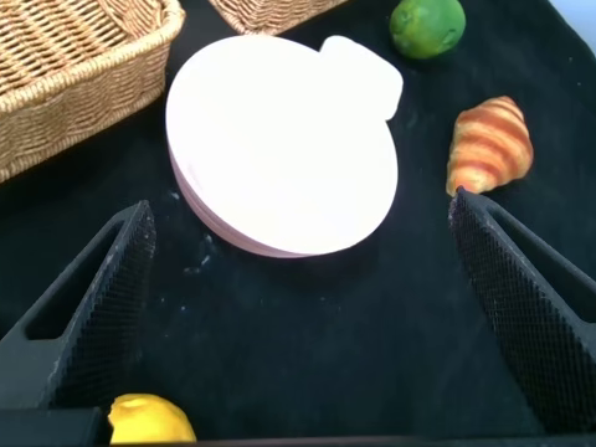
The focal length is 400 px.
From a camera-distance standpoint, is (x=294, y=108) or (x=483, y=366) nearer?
(x=294, y=108)

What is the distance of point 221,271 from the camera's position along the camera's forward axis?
26.5cm

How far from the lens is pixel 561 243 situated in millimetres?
438

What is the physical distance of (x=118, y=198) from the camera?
0.252 m

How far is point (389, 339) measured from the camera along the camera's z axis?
0.302 m

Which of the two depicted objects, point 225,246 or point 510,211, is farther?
point 510,211

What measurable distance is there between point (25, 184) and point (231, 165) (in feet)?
0.425

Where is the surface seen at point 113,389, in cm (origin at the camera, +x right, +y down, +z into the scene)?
(-4.2, 3.8, 8.8)

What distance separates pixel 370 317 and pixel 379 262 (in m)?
0.046

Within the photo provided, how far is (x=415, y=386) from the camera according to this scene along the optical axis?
297mm

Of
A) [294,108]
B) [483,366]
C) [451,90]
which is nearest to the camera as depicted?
[294,108]

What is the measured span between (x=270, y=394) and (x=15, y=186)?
0.654 feet

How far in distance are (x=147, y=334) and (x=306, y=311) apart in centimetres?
10.7

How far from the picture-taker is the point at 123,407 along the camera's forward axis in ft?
0.588

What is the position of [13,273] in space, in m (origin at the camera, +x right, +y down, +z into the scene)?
(-0.158, 0.028, 0.211)

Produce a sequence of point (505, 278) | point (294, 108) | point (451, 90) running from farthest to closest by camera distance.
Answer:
point (451, 90), point (294, 108), point (505, 278)

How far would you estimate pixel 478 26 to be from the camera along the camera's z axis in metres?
0.538

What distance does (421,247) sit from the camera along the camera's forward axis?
0.350 m

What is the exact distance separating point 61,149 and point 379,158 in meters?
0.205

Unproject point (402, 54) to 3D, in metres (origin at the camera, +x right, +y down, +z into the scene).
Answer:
(0.110, -0.179, 0.431)

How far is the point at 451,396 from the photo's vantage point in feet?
1.010

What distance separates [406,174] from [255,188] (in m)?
0.161
